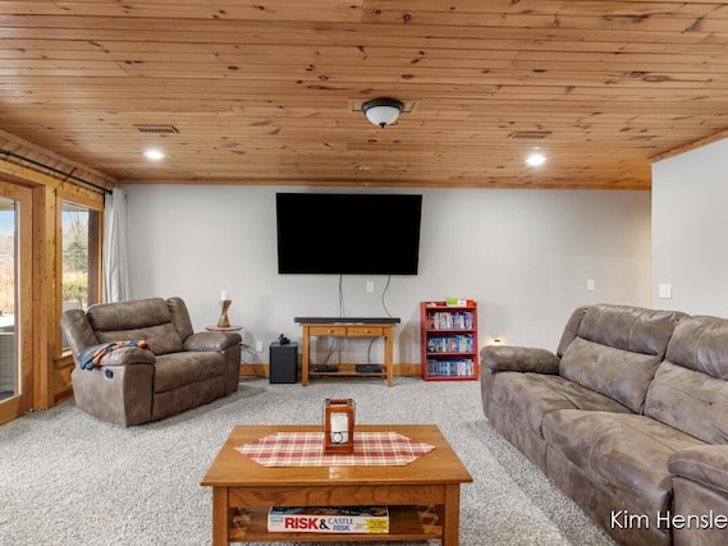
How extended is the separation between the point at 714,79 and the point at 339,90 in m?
2.06

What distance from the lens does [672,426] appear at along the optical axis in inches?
90.1

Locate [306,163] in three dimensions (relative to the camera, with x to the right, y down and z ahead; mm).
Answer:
(-564, -1073, 4204)

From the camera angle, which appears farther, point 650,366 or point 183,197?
point 183,197

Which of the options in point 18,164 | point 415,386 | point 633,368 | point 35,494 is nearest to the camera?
point 35,494

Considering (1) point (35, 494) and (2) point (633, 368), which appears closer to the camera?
(1) point (35, 494)

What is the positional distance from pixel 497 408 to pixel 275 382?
7.94ft

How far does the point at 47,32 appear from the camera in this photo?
6.21ft

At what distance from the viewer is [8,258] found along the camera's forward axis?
11.4 feet

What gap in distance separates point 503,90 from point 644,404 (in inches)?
77.9

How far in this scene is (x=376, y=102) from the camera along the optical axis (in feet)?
8.66

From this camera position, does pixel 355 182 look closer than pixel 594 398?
No

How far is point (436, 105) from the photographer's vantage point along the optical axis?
109 inches

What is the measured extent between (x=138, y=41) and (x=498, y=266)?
4.44m

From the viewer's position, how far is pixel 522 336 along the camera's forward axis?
5.37m

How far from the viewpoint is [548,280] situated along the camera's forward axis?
17.7 ft

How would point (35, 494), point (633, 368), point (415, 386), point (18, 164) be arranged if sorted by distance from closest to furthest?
point (35, 494)
point (633, 368)
point (18, 164)
point (415, 386)

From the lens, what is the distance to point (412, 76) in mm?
2365

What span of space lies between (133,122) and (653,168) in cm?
441

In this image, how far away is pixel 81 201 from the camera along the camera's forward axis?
4.26 m

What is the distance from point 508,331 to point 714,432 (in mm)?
3294

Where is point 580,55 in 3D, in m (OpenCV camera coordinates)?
(1.06, -1.06, 2.16)

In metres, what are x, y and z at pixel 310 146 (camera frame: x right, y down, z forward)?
(-0.46, -1.07, 3.65)
